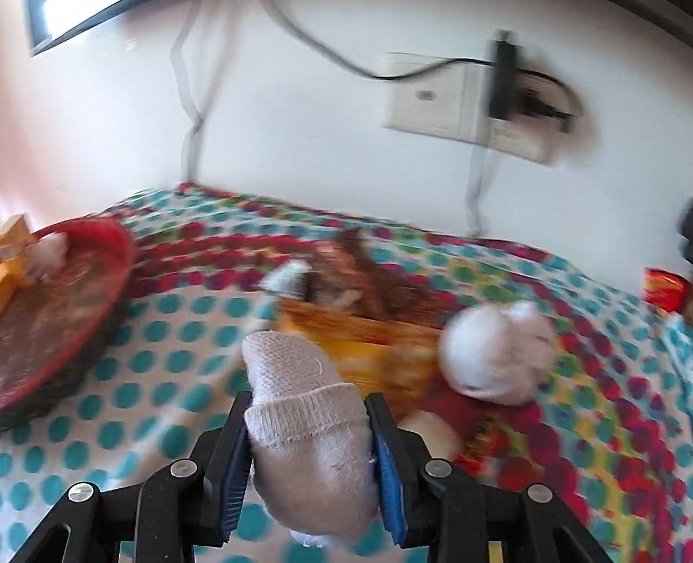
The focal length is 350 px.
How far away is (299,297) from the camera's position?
276 mm

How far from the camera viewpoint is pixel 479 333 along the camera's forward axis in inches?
7.37

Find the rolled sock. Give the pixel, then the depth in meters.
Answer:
[311, 439], 0.089 meters

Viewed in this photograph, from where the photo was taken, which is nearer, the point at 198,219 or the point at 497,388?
the point at 497,388

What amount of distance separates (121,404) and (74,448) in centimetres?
5.4

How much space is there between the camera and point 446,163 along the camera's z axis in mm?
363

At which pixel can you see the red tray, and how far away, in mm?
[114,268], 345 mm

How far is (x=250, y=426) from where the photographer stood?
90 mm

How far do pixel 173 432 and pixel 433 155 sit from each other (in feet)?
1.174

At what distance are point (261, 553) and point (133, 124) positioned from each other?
59.4cm

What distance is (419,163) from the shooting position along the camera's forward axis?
1.228 ft

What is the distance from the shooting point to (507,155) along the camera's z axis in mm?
330

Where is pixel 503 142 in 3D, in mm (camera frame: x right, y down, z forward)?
(165, -145, 319)

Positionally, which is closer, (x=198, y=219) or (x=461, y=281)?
(x=461, y=281)

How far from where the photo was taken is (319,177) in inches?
16.78

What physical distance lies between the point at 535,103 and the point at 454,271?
0.632ft

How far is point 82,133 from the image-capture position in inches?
19.42

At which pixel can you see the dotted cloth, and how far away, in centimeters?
(174, 371), 24.5 centimeters

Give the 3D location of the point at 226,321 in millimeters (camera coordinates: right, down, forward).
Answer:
(-103, 34, 290)
